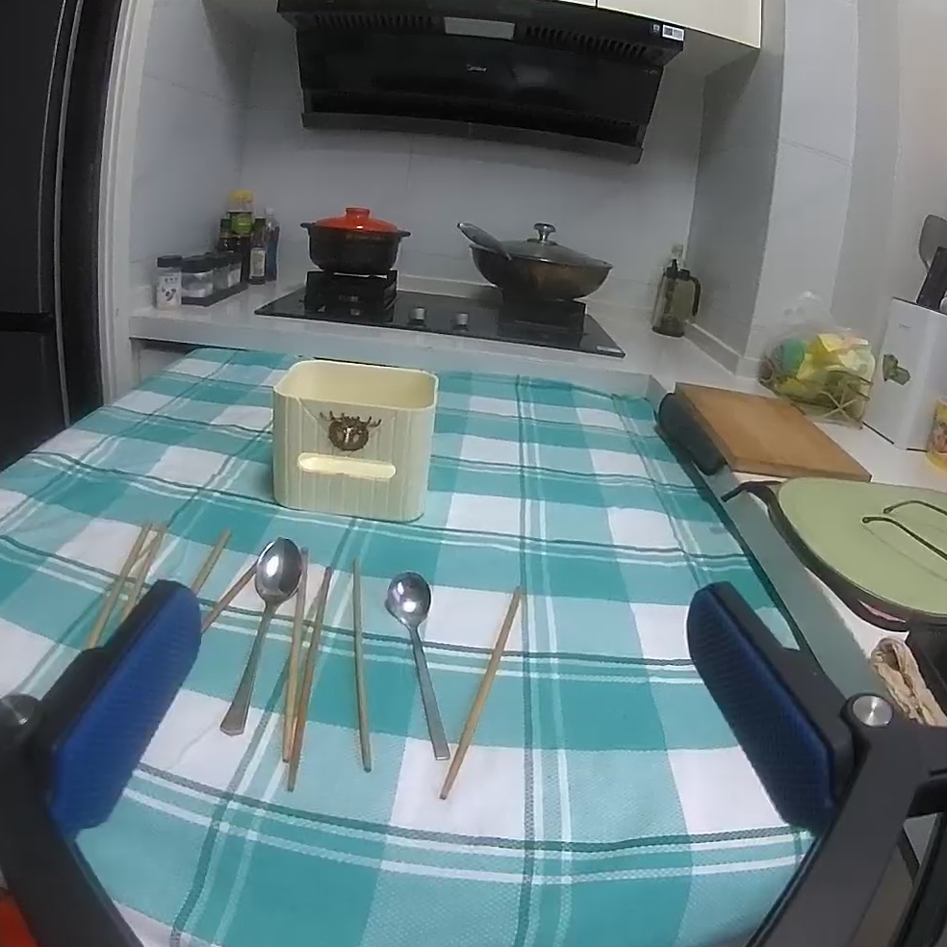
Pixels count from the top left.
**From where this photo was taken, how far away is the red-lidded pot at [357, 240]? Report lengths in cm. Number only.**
122.5

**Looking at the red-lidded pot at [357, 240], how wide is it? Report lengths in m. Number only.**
0.203

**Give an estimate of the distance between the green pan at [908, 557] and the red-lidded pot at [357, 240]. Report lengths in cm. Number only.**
113.6

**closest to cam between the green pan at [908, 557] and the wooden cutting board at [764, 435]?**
green pan

